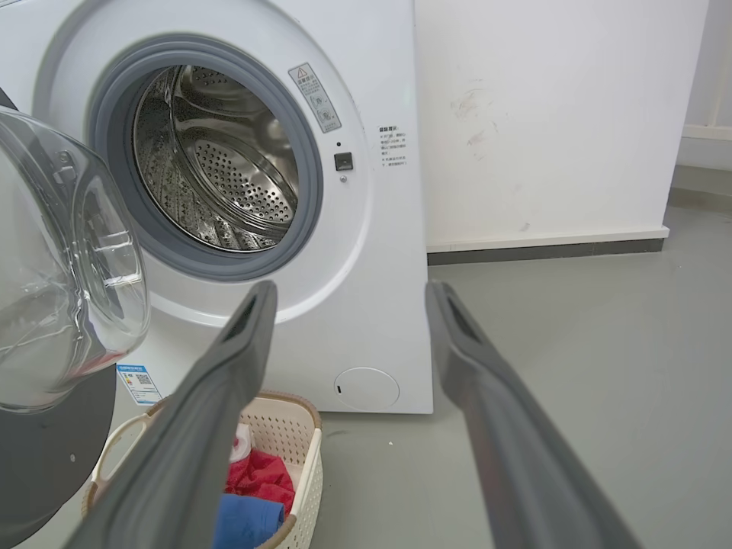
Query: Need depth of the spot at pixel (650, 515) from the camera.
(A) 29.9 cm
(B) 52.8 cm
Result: B
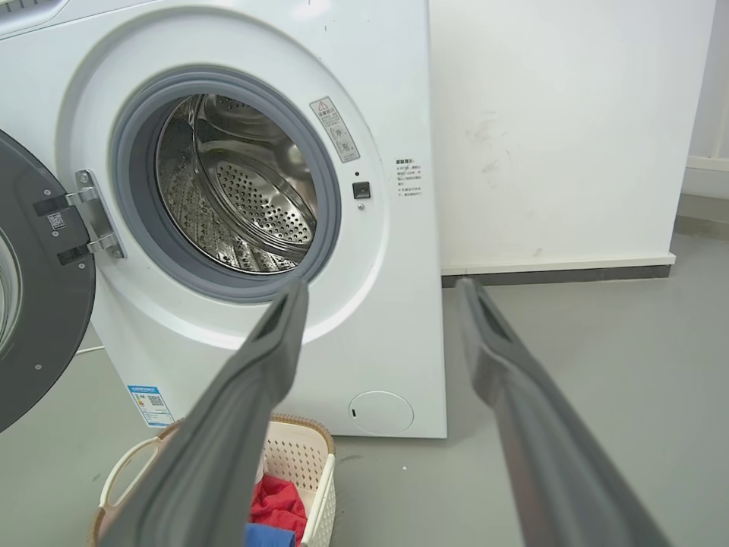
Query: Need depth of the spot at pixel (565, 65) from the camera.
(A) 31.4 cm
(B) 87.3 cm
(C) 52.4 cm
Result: B
